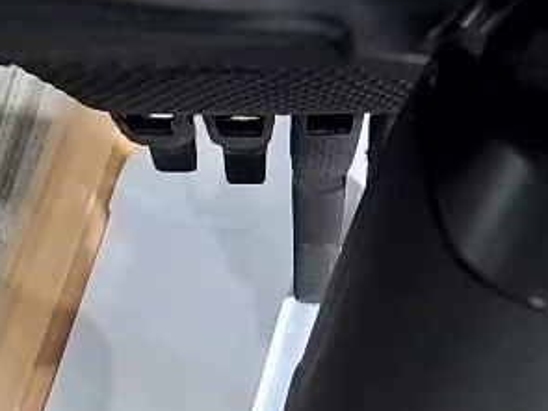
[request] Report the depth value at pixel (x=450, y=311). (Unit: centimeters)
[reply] 6.9
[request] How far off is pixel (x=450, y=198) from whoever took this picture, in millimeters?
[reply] 65
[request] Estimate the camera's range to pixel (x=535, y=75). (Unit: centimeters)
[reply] 6.3
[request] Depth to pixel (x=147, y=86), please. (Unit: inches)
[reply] 3.6
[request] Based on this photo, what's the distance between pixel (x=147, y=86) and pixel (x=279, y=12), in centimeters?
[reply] 3.8
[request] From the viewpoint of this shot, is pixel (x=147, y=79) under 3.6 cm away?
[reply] no
